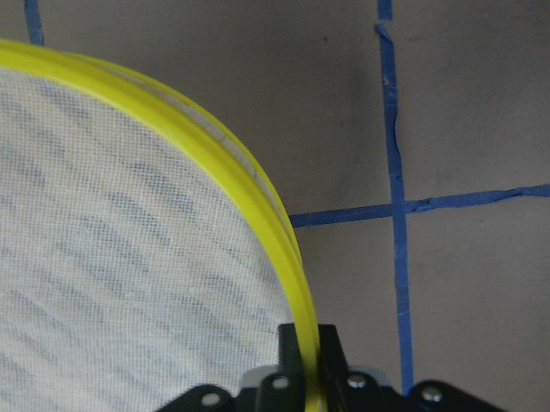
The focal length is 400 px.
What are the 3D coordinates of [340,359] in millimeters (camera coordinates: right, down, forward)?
(21, 50, 129)

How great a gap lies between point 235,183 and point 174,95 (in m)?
0.04

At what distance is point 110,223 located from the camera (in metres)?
0.15

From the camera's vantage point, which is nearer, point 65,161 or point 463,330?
point 65,161

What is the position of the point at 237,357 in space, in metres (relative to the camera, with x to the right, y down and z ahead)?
(-0.016, 0.061, 0.162)

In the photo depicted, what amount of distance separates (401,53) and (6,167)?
9.79 inches

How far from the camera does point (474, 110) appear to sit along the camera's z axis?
11.34 inches

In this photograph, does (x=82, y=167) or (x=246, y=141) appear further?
(x=246, y=141)

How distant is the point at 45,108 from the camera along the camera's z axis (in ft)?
0.43

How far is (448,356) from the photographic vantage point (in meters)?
0.32

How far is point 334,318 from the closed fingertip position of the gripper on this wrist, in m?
0.16

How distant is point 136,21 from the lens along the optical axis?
0.28 m

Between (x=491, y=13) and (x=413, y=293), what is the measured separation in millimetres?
210

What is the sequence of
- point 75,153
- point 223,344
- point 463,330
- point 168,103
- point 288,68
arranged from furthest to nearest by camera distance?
point 463,330 → point 288,68 → point 223,344 → point 75,153 → point 168,103

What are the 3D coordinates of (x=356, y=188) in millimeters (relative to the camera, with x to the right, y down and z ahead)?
(59, -13, 297)

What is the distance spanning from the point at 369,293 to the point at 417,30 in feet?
0.64

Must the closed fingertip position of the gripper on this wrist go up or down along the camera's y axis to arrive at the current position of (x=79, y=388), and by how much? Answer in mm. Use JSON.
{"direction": "down", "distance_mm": 20}

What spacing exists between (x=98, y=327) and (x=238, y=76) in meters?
0.19

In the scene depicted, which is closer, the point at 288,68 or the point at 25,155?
the point at 25,155

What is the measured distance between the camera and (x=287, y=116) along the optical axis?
0.29m

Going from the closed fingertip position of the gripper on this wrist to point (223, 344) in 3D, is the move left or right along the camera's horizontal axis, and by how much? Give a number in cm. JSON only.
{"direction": "left", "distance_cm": 3.3}

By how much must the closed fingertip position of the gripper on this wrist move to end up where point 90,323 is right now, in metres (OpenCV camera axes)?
(-0.088, -0.010, 0.002)

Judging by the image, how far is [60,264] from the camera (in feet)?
0.51

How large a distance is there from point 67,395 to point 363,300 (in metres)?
0.21

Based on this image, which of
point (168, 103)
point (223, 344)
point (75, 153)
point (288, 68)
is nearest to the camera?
point (168, 103)

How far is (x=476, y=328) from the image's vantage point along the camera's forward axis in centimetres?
31.8

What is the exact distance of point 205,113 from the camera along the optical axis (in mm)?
128
